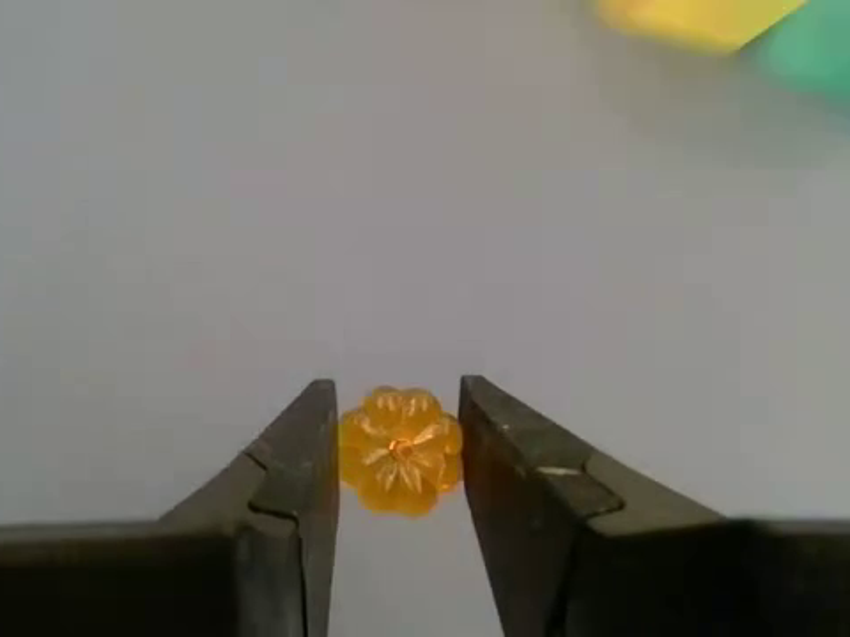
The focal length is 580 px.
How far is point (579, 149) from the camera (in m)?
0.262
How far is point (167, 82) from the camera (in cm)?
20.3
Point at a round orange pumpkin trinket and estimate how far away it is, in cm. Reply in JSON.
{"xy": [397, 450], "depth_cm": 10.4}
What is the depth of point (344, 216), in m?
0.201
